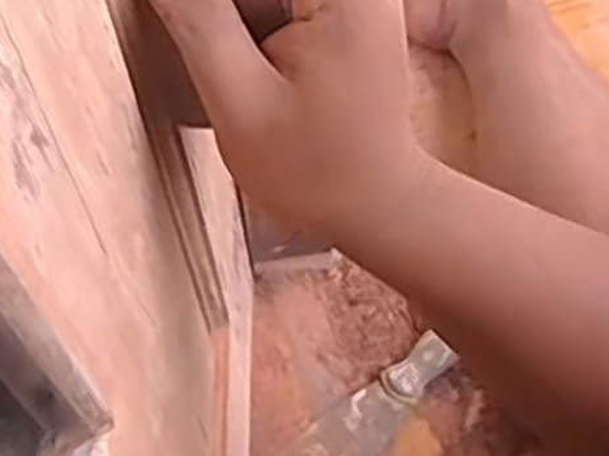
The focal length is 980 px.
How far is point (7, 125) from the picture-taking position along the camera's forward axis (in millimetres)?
211

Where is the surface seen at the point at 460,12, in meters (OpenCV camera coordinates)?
(0.129, -0.177, 0.800)

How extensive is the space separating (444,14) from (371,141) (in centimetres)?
51.1

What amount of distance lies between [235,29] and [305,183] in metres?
0.057

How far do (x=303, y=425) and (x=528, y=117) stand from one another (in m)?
0.279

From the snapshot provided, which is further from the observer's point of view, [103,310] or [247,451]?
[247,451]

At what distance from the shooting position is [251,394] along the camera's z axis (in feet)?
2.258

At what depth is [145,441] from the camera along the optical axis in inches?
13.82

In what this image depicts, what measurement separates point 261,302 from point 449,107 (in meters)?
0.225

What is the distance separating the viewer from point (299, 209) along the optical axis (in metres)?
0.340

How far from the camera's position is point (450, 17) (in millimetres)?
812

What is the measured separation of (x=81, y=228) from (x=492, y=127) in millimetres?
526

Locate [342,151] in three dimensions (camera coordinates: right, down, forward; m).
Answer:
(0.013, -0.026, 0.335)

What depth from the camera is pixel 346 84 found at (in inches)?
12.92

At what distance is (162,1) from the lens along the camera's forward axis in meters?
0.327

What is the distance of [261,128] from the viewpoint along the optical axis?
1.058ft

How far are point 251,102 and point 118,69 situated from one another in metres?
0.044

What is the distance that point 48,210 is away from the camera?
0.240 meters

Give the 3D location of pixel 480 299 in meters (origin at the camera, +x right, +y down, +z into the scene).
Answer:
(0.067, 0.027, 0.372)
